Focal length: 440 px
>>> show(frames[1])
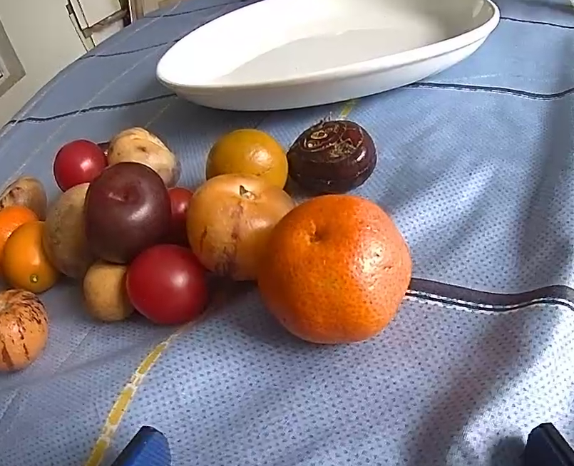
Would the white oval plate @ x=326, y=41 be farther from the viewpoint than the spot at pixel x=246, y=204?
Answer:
Yes
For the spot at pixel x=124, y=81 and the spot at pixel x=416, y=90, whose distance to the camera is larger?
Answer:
The spot at pixel x=124, y=81
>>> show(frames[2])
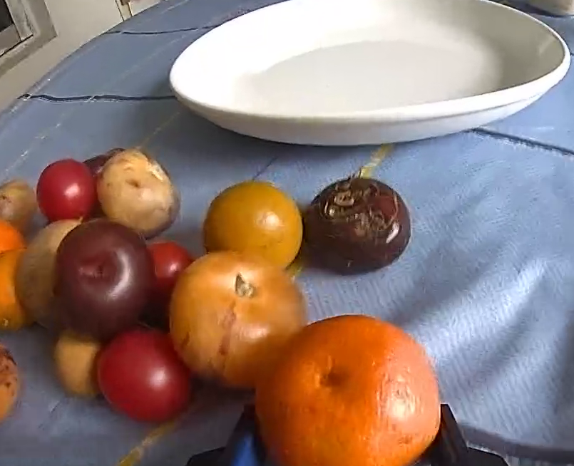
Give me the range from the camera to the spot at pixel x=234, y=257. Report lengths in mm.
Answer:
135 millimetres
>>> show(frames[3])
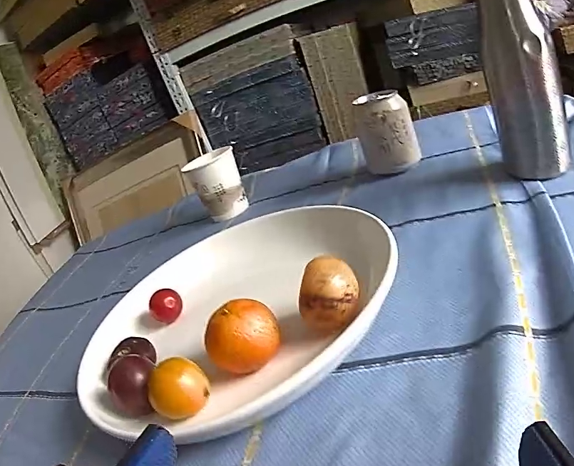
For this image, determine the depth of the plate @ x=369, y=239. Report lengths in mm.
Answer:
323 millimetres
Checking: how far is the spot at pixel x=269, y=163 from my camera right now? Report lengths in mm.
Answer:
1501 millimetres
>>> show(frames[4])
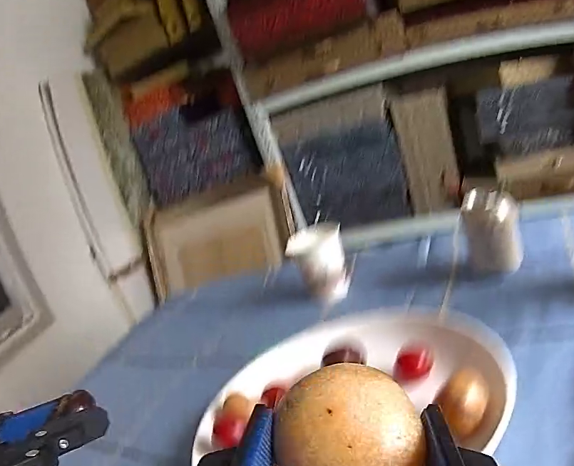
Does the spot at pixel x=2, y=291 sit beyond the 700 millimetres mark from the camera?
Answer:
Yes
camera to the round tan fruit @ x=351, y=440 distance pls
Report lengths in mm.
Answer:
97 millimetres
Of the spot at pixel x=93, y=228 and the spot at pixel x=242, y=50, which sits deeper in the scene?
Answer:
The spot at pixel x=93, y=228
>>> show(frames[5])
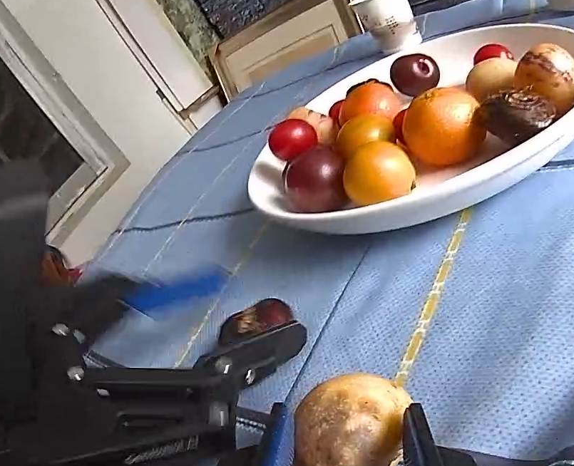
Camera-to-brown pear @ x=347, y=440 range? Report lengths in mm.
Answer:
112 millimetres
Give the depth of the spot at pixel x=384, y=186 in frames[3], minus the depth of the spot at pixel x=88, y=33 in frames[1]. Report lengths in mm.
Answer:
-971 millimetres
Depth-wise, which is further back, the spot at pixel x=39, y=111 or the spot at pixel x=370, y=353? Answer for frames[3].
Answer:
The spot at pixel x=39, y=111
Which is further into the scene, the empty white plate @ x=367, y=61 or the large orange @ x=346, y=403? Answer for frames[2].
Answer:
The empty white plate
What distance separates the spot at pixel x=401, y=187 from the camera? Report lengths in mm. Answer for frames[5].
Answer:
222 millimetres
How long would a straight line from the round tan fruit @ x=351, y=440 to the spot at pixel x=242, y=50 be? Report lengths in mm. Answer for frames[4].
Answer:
1398 millimetres
